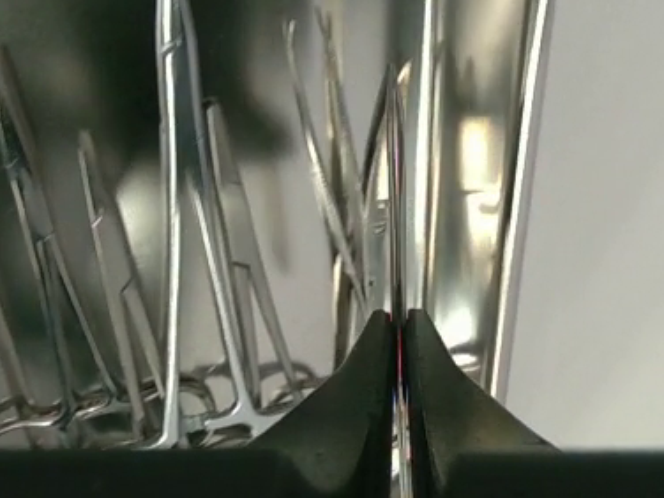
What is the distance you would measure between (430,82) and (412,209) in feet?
0.127

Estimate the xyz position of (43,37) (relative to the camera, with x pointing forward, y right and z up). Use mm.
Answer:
(149, -60, 45)

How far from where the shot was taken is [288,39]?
0.163 m

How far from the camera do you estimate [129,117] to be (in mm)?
163

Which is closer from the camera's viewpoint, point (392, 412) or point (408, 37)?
point (392, 412)

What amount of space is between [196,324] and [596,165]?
134 millimetres

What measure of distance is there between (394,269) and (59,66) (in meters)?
0.106

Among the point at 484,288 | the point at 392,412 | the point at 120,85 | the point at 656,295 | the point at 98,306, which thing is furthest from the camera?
the point at 656,295

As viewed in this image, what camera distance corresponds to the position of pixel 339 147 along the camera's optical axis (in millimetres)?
181

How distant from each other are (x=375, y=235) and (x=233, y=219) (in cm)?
4.2

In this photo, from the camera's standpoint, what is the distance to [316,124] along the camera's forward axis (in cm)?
17.6

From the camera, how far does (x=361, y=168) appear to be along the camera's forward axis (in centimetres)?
18.7

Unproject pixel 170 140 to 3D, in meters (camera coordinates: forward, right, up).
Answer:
(0.168, -0.038, 0.026)

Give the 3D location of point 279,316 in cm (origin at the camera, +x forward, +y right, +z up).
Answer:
(20.4, -1.5, -2.0)

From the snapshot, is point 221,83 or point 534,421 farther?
point 534,421

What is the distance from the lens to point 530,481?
32mm

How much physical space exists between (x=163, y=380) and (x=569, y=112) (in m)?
0.145

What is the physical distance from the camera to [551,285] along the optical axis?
24.0 centimetres

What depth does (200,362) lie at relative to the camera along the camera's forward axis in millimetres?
206

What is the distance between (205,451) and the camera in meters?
0.035

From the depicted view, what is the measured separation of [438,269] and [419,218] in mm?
21

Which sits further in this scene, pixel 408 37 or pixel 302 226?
pixel 302 226

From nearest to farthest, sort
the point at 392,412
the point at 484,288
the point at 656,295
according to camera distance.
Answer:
the point at 392,412 < the point at 484,288 < the point at 656,295
